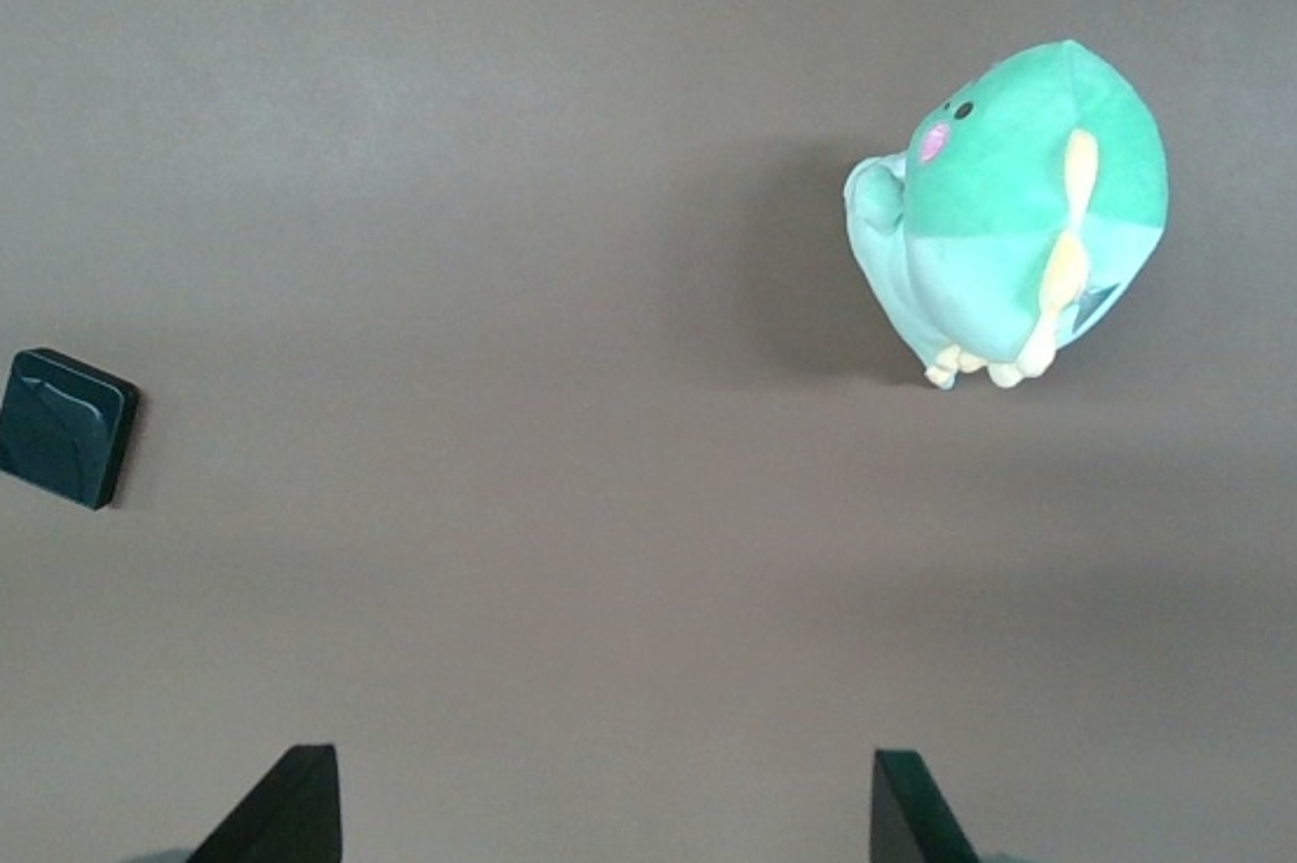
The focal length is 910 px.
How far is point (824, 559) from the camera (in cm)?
56.6
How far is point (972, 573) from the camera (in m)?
0.563
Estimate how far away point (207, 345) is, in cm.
55.6
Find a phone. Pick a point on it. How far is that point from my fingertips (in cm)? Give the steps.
Where the fingertips would meet: pixel (614, 772), depth: about 16.4 cm
Phone: pixel (64, 427), depth: about 55.7 cm
Ahead = object depth - fingertip depth = 55.7 - 16.4 = 39.3 cm
Right of the fingertips: about -36.7 cm
Down from the fingertips: about -6.9 cm
Total distance = sqrt(ahead^2 + right^2 + down^2) = sqrt(39.3^2 + (-36.7)^2 + (-6.9)^2) = 54.2 cm
